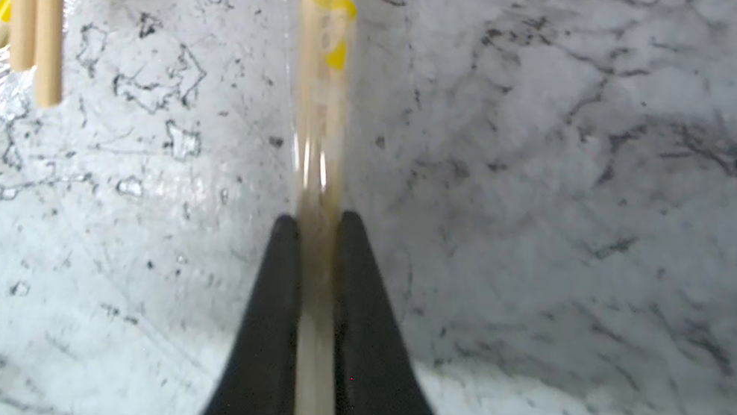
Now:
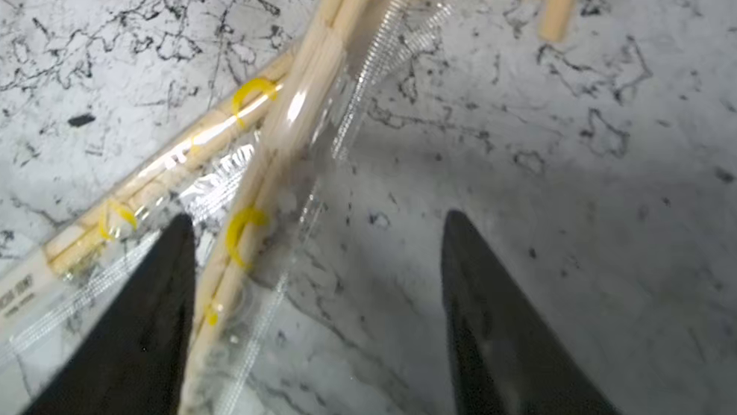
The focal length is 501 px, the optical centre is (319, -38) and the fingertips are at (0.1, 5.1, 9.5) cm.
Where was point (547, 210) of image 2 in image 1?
[152, 223]
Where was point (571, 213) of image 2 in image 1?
[172, 218]
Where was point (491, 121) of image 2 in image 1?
[90, 161]
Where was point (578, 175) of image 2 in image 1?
[170, 183]
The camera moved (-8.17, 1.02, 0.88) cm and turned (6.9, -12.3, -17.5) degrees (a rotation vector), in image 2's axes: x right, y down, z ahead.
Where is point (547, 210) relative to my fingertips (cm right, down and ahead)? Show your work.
In image 1: (152, 223)
Lens distortion: small
Without the rotation = (152, 223) rotated by (-6.9, 12.3, 17.5) degrees = (178, 236)
Disparity in x = 178 − 547 = -369 px
Pixels from centre = 178 − 319 = -141 px
Depth = (focal length × move right − pixels from centre × move ahead) ÷ disparity = (501 × (-8.17) − (-141) × 0.88) ÷ (-369) = (-4093.17 − (-124.08)) ÷ (-369) = -3969.09 ÷ (-369) = 10.8 cm
Right of the camera ≈ 4.9 cm
Down from the camera ≈ 5.0 cm
Offset = (right, down, depth) − fingertips = (4.9, 5.0, 10.8) − (0.1, 5.1, 9.5) = (4.8, -0.1, 1.3) cm
Would the fingertips close on that exact spot? maybe
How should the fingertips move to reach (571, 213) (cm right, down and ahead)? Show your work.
In image 1: (172, 218)
Lens distortion: small
Without the rotation = (172, 218) rotated by (-6.9, 12.3, 17.5) degrees = (198, 239)
Disparity in x = 198 − 571 = -373 px
Pixels from centre = 198 − 319 = -121 px
Depth = (focal length × move right − pixels from centre × move ahead) ÷ disparity = (501 × (-8.17) − (-121) × 0.88) ÷ (-373) = (-4093.17 − (-106.48)) ÷ (-373) = -3986.69 ÷ (-373) = 10.7 cm
Right of the camera ≈ 5.4 cm
Down from the camera ≈ 5.0 cm
Offset = (right, down, depth) − fingertips = (5.4, 5.0, 10.7) − (0.1, 5.1, 9.5) = (5.3, -0.1, 1.2) cm
Would the fingertips close on that exact spot? no
